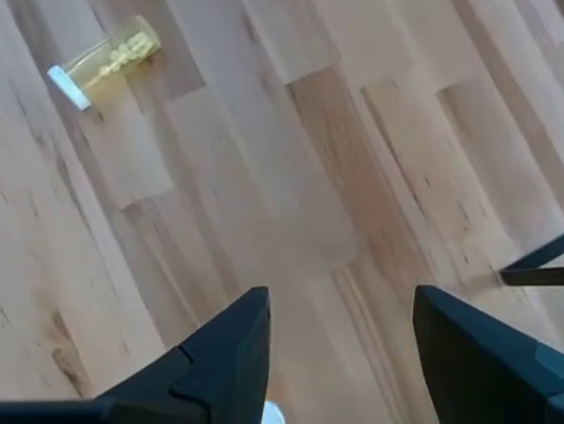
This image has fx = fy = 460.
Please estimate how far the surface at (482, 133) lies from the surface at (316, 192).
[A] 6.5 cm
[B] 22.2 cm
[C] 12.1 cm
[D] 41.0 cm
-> C
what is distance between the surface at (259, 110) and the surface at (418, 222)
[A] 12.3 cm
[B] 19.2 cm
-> A
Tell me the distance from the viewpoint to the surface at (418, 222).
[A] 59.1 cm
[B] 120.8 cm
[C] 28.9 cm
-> C
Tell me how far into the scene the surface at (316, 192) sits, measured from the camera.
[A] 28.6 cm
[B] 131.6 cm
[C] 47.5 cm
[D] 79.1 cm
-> A
